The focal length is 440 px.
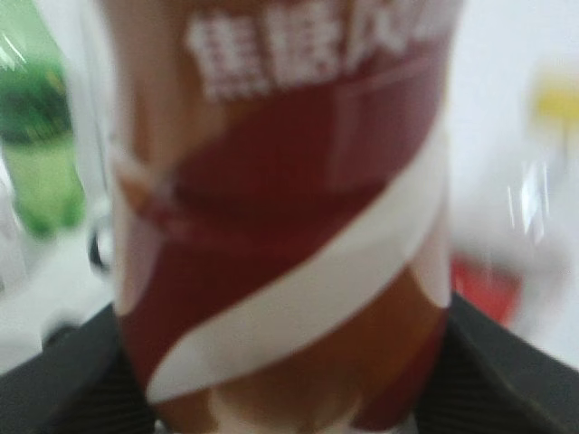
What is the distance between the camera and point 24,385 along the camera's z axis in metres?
0.07

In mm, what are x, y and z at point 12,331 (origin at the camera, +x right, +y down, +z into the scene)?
(-202, 95, 324)

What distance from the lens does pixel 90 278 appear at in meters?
0.40

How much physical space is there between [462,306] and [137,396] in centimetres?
6.8

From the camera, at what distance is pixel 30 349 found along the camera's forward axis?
31.8 centimetres

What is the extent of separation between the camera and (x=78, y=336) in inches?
3.22

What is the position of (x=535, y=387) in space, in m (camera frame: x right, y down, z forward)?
(0.035, 0.027, 0.064)

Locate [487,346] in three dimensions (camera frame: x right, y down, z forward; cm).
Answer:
(3.4, 2.5, 7.7)

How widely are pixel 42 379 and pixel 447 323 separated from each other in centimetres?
7.1

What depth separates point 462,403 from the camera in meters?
0.08

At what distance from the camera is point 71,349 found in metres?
0.08

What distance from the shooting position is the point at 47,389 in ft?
0.21

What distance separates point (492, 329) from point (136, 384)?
0.225 feet

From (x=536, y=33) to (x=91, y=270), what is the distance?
1.401 feet

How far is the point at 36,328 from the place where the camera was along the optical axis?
1.092ft

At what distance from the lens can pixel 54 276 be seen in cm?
38.7
